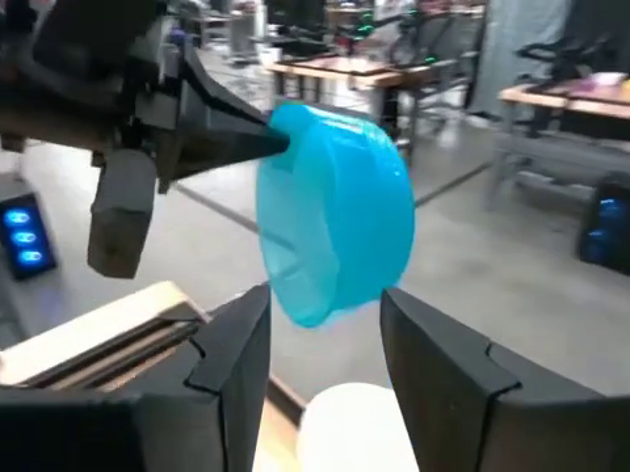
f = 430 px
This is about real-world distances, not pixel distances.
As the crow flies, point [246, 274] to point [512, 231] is 1.71 m.
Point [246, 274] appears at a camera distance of 2.38 m.
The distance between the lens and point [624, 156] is 2.47 m.
